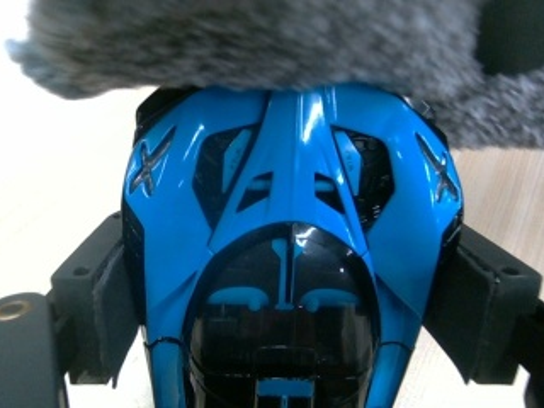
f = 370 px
Need the closer of the blue toy car at <291, 221> and the spot at pixel <128, 381> to the camera. The blue toy car at <291, 221> is in front.
Estimate the camera's range to the spot at pixel <279, 150>. Looks like 6.5 cm.
depth of the spot at pixel <22, 305> It's roughly 6.1 cm from the lens.
